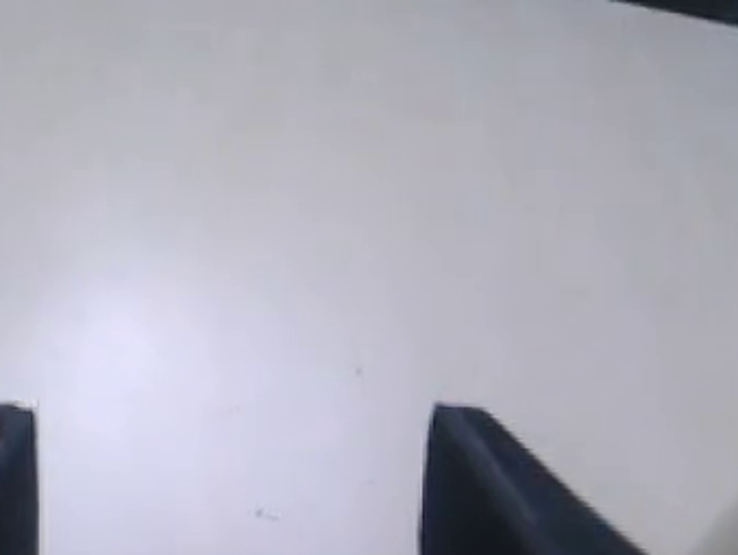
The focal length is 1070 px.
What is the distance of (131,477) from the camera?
353 mm

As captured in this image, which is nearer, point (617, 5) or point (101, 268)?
point (101, 268)

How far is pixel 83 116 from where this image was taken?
1.541ft

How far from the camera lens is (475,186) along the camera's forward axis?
51.7 centimetres

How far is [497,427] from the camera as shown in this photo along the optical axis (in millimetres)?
116

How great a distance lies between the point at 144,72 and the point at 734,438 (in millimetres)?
301

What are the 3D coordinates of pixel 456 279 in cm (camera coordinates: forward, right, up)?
(46.7, 3.7, -0.1)

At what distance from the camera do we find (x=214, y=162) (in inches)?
18.65

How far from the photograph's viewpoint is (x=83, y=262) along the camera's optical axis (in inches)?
16.13

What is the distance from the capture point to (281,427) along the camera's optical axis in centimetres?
38.6

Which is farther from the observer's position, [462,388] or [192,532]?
[462,388]

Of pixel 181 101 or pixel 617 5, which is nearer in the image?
pixel 181 101

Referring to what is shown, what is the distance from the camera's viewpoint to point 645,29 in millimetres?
673

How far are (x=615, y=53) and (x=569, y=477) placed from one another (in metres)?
0.32

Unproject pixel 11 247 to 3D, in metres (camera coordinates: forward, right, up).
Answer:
(0.405, -0.138, 0.011)

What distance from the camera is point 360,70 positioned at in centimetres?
55.7

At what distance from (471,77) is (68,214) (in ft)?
0.82

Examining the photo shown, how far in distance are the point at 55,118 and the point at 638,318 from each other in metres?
0.27

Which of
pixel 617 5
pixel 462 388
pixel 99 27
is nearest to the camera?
pixel 462 388

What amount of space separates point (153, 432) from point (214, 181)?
13.6 centimetres

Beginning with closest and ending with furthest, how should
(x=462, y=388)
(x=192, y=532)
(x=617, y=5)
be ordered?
1. (x=192, y=532)
2. (x=462, y=388)
3. (x=617, y=5)

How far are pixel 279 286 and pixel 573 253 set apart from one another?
0.15 m

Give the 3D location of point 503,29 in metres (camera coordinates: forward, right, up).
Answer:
(0.628, 0.078, 0.144)
